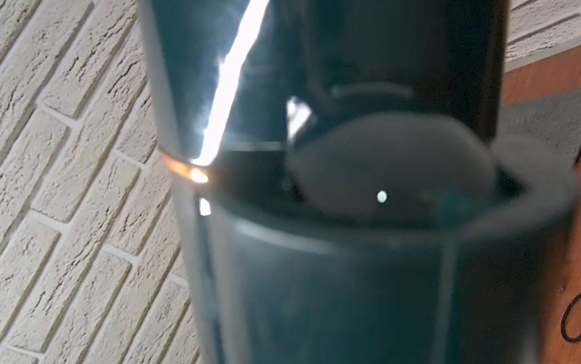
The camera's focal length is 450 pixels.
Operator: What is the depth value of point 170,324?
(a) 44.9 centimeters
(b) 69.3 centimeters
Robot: (b) 69.3 centimeters
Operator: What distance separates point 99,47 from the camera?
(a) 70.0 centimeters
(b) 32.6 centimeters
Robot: (a) 70.0 centimeters
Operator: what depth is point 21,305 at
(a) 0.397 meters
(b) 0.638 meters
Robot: (b) 0.638 meters
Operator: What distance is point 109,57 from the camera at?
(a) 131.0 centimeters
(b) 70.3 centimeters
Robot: (b) 70.3 centimeters
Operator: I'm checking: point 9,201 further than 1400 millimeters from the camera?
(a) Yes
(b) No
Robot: (b) No
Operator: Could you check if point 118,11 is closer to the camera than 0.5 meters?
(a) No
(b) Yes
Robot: (a) No
